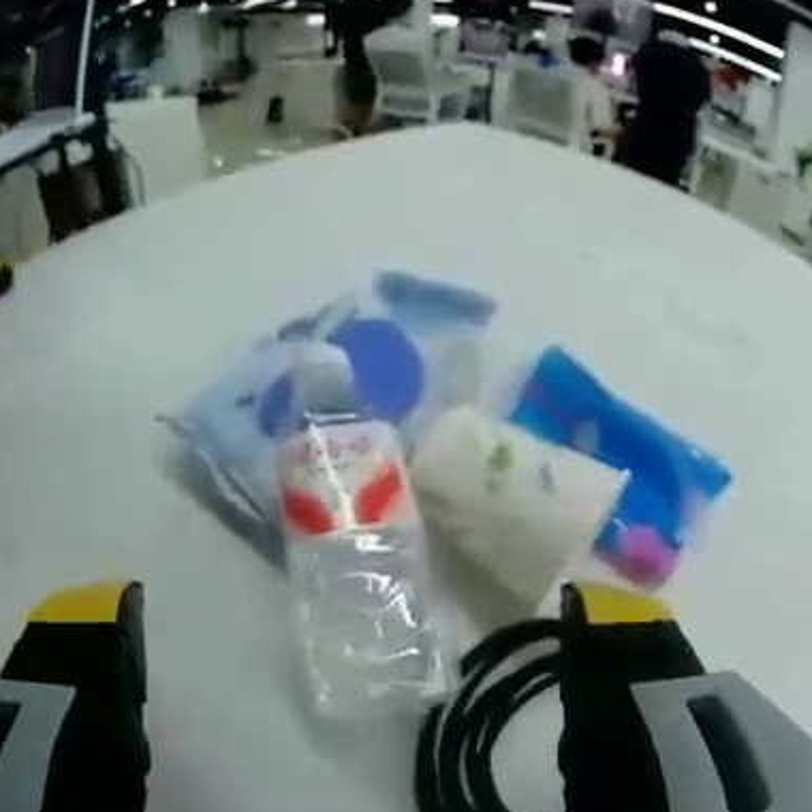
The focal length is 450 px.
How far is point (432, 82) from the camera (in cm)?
239.0
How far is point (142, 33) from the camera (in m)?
3.424
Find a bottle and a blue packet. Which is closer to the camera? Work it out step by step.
Bottle: at (377, 657), depth ≈ 13.5 cm
Blue packet: at (567, 409), depth ≈ 22.5 cm
Depths: 13.5 < 22.5
Answer: bottle
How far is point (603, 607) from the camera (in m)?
0.081
